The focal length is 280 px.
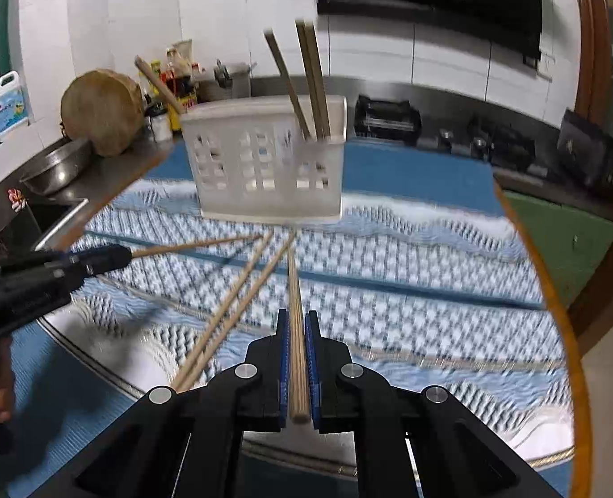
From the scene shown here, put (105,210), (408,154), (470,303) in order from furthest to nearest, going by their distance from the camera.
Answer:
(408,154) → (105,210) → (470,303)

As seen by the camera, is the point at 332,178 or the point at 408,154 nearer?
the point at 332,178

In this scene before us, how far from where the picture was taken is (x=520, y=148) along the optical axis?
0.660 metres

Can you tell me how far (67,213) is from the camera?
1.427 ft

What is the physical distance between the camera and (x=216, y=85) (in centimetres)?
80.6

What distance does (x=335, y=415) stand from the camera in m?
0.065

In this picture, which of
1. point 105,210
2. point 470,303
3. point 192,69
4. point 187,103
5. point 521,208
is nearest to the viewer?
point 470,303

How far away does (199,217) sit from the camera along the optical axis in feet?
1.176

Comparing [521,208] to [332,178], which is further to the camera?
[521,208]

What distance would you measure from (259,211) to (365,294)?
168mm

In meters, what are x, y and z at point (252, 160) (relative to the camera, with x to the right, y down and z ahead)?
(-0.060, -0.100, 0.293)

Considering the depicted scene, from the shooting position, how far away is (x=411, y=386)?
187mm

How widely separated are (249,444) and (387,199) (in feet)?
1.130

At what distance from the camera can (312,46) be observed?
175mm

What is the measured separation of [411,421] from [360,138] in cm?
73.4

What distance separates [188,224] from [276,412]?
32.9cm

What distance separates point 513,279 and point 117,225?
54.8cm

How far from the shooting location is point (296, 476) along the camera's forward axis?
0.139 m

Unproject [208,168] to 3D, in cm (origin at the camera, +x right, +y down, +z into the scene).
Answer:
(-11.7, -9.8, 30.8)

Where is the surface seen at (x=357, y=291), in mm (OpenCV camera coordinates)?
(49, 41, 261)

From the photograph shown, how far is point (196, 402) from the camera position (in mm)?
68

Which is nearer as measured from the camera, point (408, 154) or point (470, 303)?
point (470, 303)

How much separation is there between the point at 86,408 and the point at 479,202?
566 mm
